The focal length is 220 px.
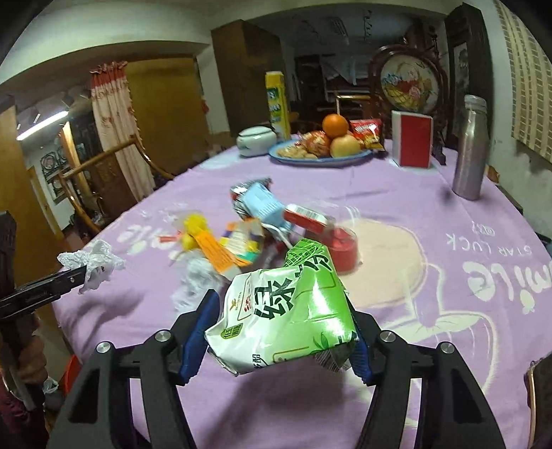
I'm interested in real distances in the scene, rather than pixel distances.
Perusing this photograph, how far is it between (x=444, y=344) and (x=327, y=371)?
4.12 inches

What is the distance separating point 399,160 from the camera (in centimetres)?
47.6

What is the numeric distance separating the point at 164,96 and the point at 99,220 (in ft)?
7.218

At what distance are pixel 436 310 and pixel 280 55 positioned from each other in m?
3.725

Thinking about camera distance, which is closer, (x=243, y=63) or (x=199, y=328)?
(x=199, y=328)

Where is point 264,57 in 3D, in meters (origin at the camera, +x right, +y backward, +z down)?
(-0.158, -2.243, -2.196)

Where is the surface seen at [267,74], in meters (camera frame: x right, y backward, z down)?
(-0.031, -0.624, -0.521)

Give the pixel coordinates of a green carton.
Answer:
(286,309)

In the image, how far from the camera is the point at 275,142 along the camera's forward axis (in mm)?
706

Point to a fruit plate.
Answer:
(322, 156)

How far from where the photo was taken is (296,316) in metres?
0.077

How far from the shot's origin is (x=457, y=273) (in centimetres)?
18.3

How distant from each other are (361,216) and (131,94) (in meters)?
2.169

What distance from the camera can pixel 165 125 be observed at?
6.206ft

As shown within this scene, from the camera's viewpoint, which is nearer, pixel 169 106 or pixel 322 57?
pixel 169 106

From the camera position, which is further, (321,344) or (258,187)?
(258,187)

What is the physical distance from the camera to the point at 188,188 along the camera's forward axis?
53.6 cm

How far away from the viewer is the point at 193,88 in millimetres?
2120

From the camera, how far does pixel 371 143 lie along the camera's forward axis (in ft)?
1.750
